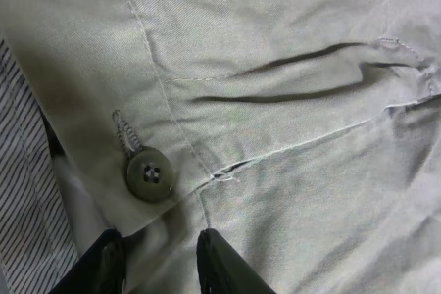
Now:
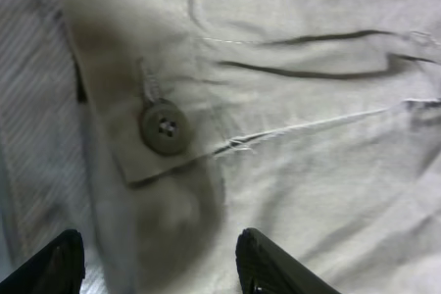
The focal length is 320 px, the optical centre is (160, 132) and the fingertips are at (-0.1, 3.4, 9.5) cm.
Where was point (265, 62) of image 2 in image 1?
[239, 92]
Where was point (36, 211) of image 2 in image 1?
[24, 268]
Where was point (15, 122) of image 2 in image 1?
out of view
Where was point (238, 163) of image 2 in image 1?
[222, 193]
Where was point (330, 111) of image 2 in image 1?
[312, 130]
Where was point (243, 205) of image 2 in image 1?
[231, 234]
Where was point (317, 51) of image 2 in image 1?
[290, 73]
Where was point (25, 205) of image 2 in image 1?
[11, 265]
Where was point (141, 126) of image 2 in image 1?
[127, 179]
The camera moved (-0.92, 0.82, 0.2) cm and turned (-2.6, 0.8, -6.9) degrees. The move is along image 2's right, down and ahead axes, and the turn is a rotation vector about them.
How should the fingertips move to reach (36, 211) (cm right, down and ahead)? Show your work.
Match in image 1: (24, 268)
Lens distortion: small
With the camera's turn undone = (24, 268) rotated by (2.6, -0.8, 6.9) degrees = (7, 235)
Parallax in x = 7 - 36 = -29 px
Pixels from centre = 7 - 160 = -153 px
Depth = (focal length * move right - pixels from centre * move ahead) / parallax = (320 * (-0.92) - (-153) * 0.2) / (-29) = (-294.4 - (-30.6)) / (-29) = -263.8 / (-29) = 9.1 cm
Right of the camera = (x - centre x) * depth / focal length = (36 - 160) * 9.1 / 320 = -3.5 cm
Down from the camera = (y - centre y) * depth / focal length = (211 - 132) * 9.1 / 320 = 2.2 cm
Offset = (right, down, depth) - fingertips = (-3.5, 2.2, 9.1) - (-0.1, 3.4, 9.5) = (-3.4, -1.2, -0.4) cm
Between the fingers? maybe
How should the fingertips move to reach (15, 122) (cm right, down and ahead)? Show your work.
Match in image 1: out of view, so can't triangulate
Depth by eye ~ 8.1 cm
Right of the camera = (x - centre x) * depth / focal length = (15 - 160) * 8.1 / 320 = -3.7 cm
Down from the camera = (y - centre y) * depth / focal length = (122 - 132) * 8.1 / 320 = -0.3 cm
Offset = (right, down, depth) - fingertips = (-3.7, -0.3, 8.1) - (-0.1, 3.4, 9.5) = (-3.6, -3.7, -1.4) cm
Between the fingers? no
